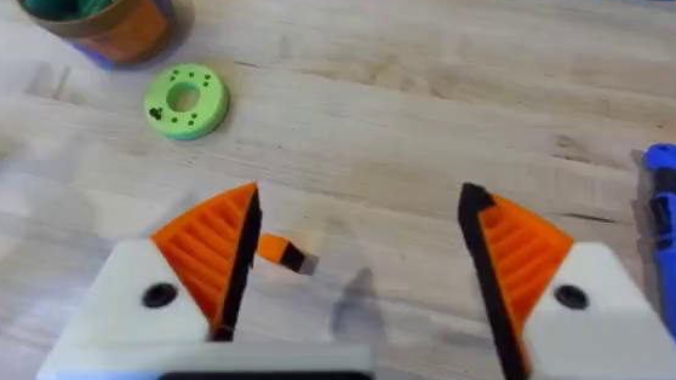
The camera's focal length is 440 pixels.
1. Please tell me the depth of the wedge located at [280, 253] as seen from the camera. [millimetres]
Approximately 369 mm
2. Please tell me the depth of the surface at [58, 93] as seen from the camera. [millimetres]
Approximately 532 mm
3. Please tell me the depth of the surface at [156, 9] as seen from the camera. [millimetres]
Approximately 488 mm
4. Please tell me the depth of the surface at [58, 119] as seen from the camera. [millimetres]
Approximately 522 mm
